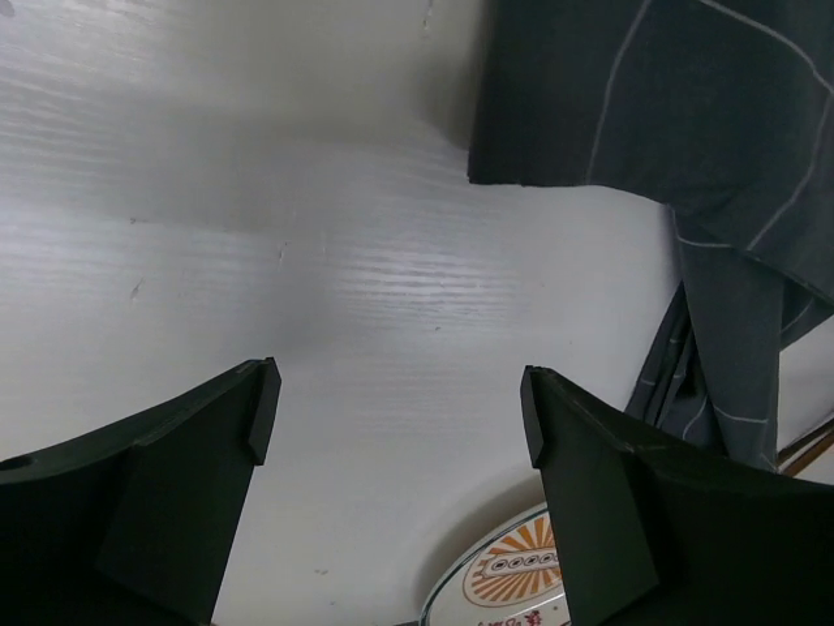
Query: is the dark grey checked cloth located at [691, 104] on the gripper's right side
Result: yes
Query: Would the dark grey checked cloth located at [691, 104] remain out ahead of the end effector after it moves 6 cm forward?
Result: yes
